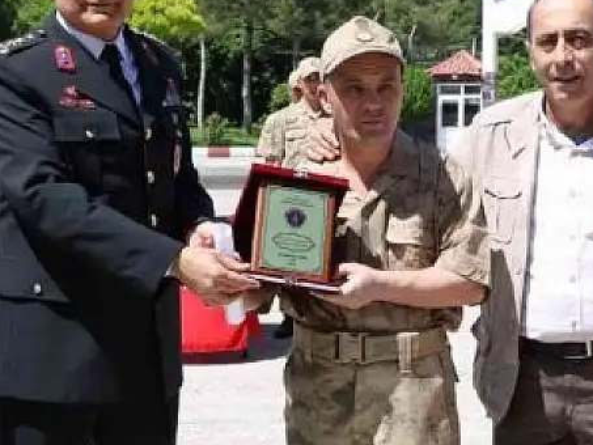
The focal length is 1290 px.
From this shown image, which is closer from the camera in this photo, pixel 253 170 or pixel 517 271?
pixel 253 170

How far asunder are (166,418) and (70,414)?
29cm

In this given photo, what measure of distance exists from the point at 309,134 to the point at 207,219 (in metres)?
0.38

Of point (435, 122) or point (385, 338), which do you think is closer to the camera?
point (385, 338)

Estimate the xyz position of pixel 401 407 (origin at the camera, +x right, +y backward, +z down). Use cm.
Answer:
(28, -343, 49)

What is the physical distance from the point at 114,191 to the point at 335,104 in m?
0.64

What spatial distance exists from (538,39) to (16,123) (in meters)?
1.58

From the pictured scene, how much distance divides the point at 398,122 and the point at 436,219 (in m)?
0.28

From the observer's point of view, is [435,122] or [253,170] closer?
[253,170]

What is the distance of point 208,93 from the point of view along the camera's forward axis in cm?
5178

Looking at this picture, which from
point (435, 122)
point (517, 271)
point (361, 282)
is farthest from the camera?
point (435, 122)

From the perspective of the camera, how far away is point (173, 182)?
12.0ft

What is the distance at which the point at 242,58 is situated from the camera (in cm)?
5081

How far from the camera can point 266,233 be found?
331cm

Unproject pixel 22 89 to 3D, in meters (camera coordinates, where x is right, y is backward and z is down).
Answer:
(-0.72, -3.38, -0.35)

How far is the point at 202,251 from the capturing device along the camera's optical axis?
10.9ft

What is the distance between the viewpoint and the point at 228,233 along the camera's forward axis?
138 inches

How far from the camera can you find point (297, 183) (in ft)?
10.8

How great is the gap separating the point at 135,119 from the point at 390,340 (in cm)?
91

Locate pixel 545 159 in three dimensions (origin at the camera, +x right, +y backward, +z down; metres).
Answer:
(0.76, -3.98, -0.20)

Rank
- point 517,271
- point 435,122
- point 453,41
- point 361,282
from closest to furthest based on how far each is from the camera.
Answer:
point 361,282
point 517,271
point 435,122
point 453,41

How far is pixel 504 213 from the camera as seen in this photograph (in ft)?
13.0

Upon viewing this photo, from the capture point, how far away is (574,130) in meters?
3.98
